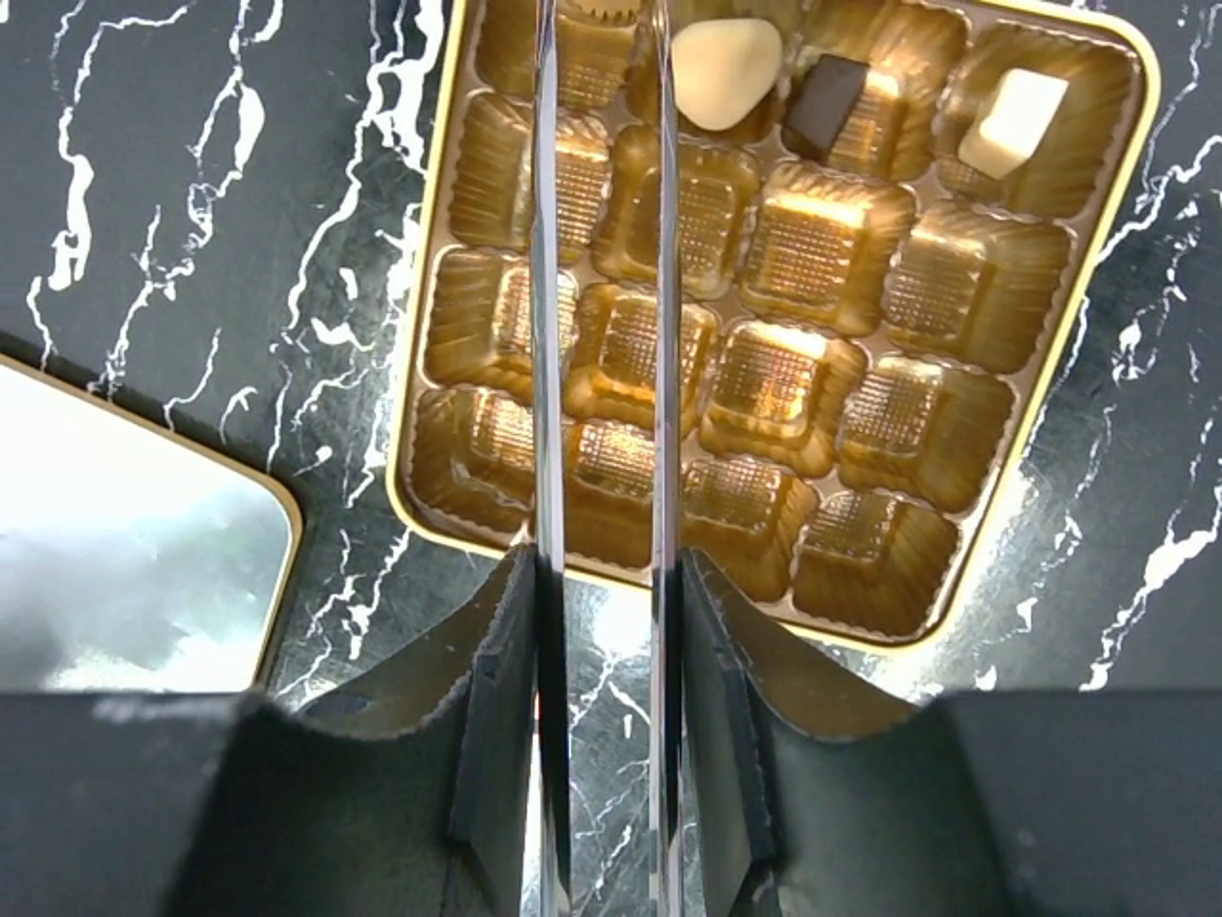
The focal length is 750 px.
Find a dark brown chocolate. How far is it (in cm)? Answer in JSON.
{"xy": [825, 96], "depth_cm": 21.3}
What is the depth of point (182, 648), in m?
0.328
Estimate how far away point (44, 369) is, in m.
0.299
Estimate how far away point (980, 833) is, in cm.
3.2
